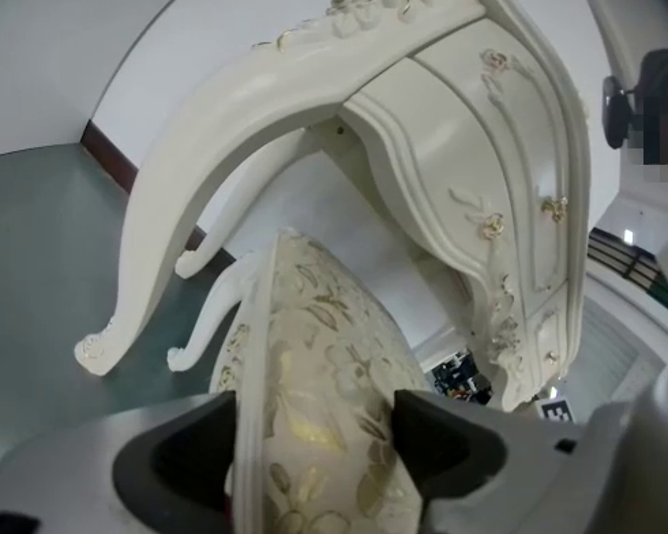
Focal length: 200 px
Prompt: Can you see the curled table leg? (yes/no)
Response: yes

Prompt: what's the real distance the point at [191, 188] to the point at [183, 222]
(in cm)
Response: 3.6 centimetres

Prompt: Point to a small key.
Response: not in this picture

